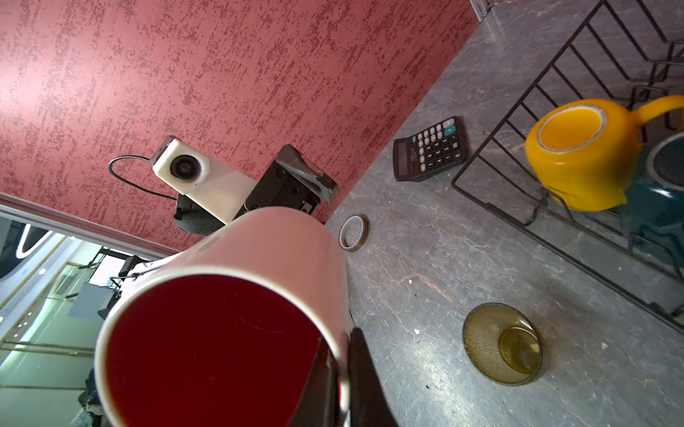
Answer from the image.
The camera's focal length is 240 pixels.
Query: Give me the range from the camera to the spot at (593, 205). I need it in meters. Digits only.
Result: 0.266
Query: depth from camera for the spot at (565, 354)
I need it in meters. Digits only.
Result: 0.268
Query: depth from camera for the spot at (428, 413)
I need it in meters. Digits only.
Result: 0.342
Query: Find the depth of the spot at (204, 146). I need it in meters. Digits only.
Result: 0.600
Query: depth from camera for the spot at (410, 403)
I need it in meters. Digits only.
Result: 0.364
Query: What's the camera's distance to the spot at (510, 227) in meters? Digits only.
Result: 0.360
